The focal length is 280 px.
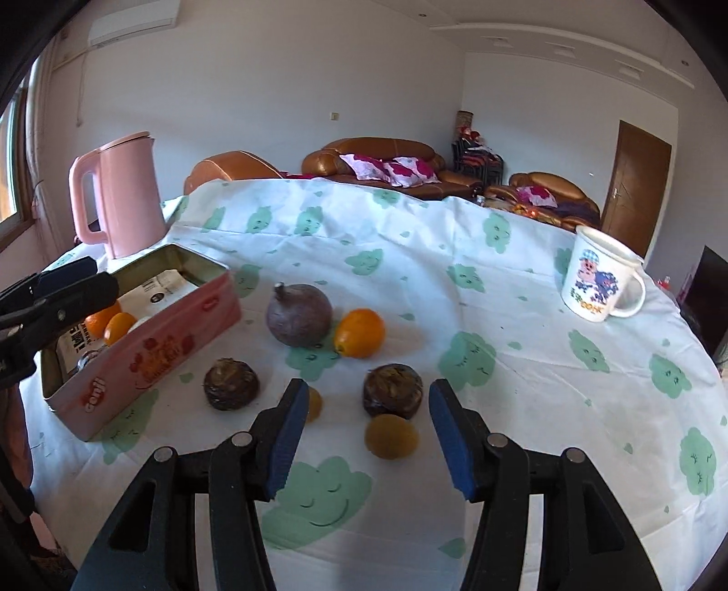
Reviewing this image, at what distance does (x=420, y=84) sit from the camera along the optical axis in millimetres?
2819

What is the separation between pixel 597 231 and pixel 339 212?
38.2 centimetres

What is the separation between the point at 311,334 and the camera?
7.73 inches

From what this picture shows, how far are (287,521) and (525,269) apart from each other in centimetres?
39.8

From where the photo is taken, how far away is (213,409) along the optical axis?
0.16m

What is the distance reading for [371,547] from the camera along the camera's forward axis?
0.10 metres

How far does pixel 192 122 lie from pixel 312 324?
2.51m

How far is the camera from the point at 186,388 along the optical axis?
16.8 centimetres

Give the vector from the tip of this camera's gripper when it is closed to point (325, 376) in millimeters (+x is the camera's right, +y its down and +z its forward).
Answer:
(-31, 8, 64)

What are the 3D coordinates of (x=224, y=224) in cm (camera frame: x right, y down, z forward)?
(-24.7, -15.4, 42.2)

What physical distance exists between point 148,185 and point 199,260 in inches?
11.40

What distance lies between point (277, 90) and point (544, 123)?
11.621ft

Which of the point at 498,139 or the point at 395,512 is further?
the point at 498,139

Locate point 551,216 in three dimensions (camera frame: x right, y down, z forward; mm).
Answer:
(1930, -1015, 2343)

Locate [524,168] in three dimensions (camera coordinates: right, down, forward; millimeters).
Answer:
(2342, -2155, 3279)

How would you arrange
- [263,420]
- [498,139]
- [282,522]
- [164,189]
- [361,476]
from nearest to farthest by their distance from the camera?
1. [263,420]
2. [282,522]
3. [361,476]
4. [164,189]
5. [498,139]

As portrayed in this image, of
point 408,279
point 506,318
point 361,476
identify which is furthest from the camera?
point 408,279

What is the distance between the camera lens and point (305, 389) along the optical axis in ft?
0.38

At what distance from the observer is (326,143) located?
2.54 metres

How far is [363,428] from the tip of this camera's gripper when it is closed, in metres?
0.05

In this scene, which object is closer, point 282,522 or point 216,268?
point 282,522

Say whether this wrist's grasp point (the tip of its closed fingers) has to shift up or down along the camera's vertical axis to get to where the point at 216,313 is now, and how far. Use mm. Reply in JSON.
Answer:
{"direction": "up", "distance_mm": 36}

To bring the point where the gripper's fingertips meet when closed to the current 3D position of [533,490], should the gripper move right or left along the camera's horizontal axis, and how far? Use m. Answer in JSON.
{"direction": "right", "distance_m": 0.047}

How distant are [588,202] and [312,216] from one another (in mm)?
3768

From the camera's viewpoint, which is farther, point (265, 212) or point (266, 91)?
point (266, 91)

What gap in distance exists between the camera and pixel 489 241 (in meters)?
0.36

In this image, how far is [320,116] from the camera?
2316 mm
